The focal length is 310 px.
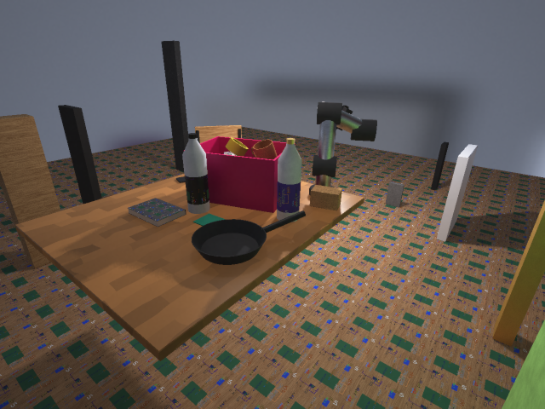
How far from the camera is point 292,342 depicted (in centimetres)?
169.9

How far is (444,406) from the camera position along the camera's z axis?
139.2 centimetres

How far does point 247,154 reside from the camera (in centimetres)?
153.8

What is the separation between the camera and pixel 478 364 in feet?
5.230

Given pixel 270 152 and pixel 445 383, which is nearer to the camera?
pixel 270 152

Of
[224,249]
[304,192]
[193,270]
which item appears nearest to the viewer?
[193,270]

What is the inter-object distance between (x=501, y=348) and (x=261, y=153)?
1646mm

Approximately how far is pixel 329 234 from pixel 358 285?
0.696 metres

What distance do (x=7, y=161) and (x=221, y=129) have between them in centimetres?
155.8

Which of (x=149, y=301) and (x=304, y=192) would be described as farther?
(x=304, y=192)

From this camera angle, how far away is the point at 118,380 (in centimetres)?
148.5

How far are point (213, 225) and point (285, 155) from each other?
354 mm

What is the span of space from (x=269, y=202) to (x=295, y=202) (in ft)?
0.432

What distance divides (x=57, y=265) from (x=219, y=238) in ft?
1.613

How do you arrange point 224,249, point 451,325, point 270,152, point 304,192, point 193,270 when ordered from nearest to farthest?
point 193,270 < point 224,249 < point 270,152 < point 304,192 < point 451,325

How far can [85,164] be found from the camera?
2537 mm

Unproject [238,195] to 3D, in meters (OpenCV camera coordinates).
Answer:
(-0.143, -0.037, 1.300)

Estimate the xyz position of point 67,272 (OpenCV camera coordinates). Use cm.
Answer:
(-59.1, 19.5, 90.6)

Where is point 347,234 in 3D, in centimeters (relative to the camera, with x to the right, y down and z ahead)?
(66.9, 26.8, 278.7)

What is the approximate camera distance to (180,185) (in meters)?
1.549

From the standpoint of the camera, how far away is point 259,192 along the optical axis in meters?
1.261

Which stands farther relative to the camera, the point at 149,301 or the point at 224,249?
the point at 224,249

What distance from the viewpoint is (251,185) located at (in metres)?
1.261
